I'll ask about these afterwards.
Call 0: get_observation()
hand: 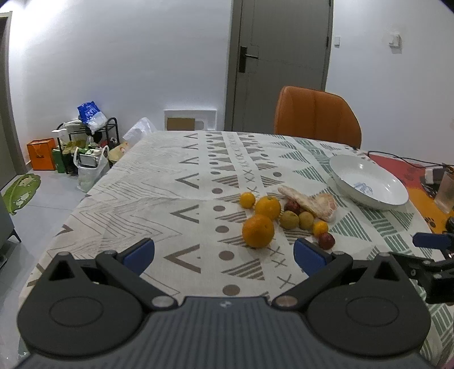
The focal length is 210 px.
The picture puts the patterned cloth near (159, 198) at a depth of 33 cm.
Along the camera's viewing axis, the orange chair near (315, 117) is 88 cm out.
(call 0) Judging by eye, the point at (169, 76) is 153 cm from the camera.
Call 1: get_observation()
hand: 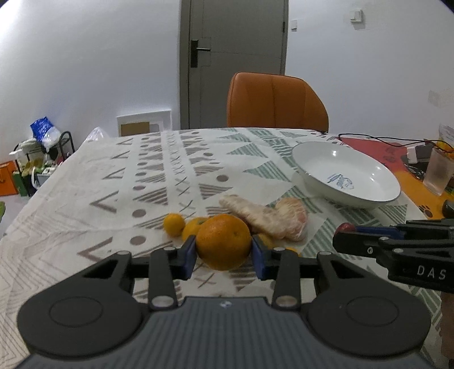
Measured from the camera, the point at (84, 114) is 138 cm away.
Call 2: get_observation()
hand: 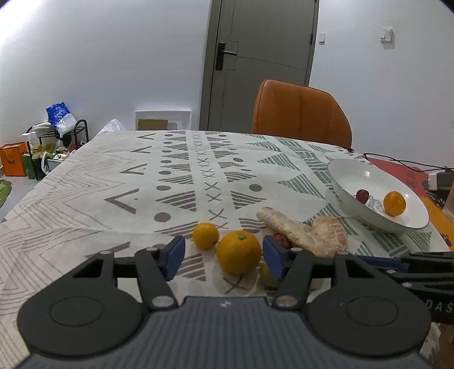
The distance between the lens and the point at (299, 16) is 122 cm.
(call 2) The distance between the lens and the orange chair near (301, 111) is 78 cm.
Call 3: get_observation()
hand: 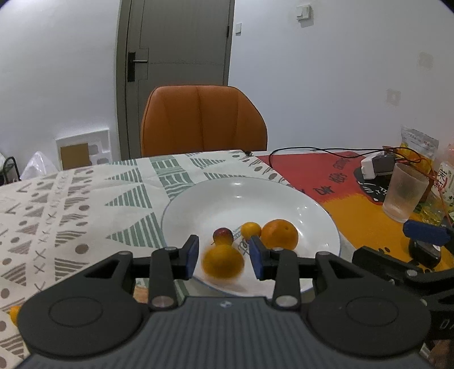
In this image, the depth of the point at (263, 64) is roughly 114 cm.
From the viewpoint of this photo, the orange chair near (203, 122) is 74 cm away.
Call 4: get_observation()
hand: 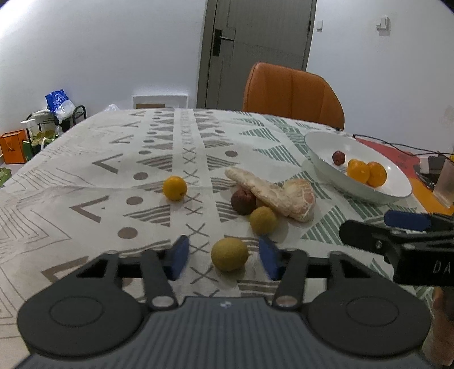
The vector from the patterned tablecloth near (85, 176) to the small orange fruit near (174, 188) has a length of 13 cm.
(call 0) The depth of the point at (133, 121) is 171 cm.
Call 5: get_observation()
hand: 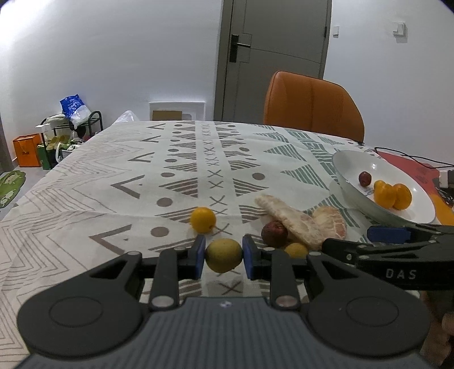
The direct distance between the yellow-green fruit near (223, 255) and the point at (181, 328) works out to 8 cm.
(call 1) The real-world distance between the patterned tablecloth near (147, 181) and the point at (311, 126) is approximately 76 cm.
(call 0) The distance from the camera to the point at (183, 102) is 166 cm.
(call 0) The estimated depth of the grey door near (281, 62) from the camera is 150 cm.
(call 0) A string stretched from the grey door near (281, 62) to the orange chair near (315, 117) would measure 96 cm.
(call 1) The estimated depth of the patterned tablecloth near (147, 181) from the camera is 30 cm.
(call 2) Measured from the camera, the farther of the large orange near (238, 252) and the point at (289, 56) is the point at (289, 56).
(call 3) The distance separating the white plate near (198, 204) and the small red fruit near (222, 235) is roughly 7 cm.
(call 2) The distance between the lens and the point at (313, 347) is 4 cm.
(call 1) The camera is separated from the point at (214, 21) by 125 cm.
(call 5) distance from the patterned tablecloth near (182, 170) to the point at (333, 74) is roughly 163 cm
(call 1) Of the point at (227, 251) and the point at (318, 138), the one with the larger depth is the point at (318, 138).
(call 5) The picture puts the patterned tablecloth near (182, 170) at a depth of 29 cm.
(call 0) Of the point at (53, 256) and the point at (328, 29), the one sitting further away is the point at (328, 29).
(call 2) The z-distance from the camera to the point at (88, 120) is 145 cm.
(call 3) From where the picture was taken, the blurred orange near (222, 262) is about 17 cm away.
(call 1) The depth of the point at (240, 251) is 13 cm.
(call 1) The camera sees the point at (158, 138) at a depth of 48 cm.
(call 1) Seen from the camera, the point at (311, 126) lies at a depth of 83 cm.
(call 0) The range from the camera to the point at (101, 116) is 156 cm.
